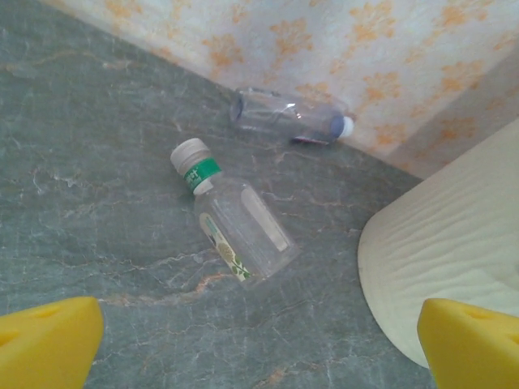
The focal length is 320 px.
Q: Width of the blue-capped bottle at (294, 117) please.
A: Probably around 56 millimetres.
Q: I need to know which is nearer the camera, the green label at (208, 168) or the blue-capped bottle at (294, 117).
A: The green label.
